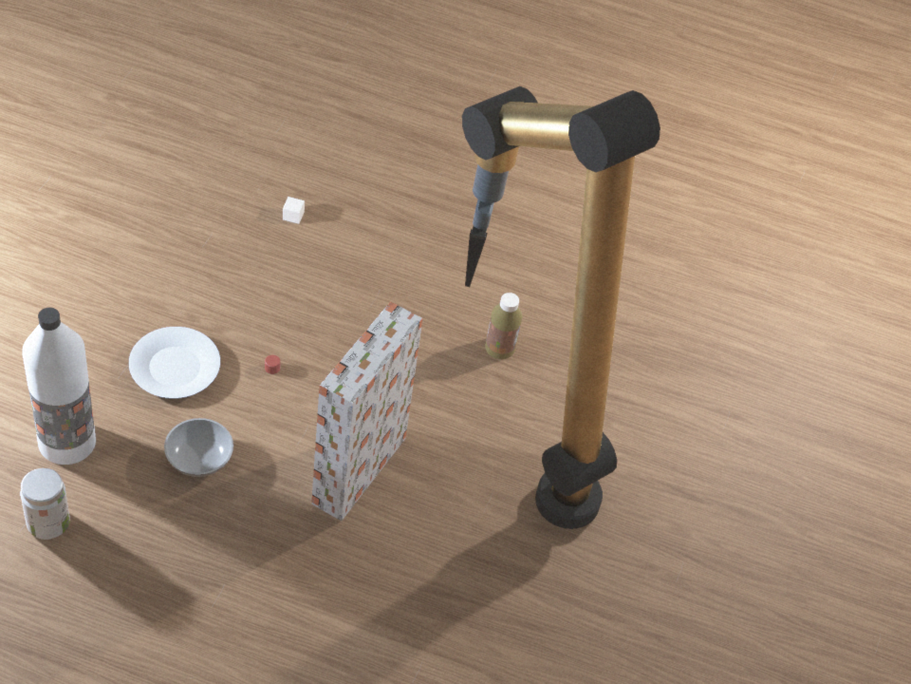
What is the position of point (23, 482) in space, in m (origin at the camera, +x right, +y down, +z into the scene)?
(-0.629, 0.204, 2.306)

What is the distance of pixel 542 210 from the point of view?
2.91 meters

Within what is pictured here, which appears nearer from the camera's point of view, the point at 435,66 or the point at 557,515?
the point at 557,515

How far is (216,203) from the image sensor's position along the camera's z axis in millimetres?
2831

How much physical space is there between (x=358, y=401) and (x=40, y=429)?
0.53 meters

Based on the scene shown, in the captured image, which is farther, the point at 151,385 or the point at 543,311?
the point at 543,311

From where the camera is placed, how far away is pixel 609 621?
2.39 meters

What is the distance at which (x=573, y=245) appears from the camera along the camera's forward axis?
112.64 inches

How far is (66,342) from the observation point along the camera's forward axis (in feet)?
7.46

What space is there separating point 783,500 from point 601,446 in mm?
363

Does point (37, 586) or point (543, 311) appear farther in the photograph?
point (543, 311)

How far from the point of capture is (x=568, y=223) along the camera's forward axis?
2.89m

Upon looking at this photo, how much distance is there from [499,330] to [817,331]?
59.2 cm

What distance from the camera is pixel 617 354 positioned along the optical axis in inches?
106.82

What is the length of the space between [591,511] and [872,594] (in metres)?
0.46

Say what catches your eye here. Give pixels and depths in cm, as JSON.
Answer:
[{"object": "jar", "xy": [45, 503], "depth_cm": 229.6}, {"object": "cylinder", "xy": [272, 364], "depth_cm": 259.5}]

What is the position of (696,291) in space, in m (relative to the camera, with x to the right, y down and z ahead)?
(0.429, -0.090, 2.824)

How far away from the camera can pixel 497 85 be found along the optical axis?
10.186 feet
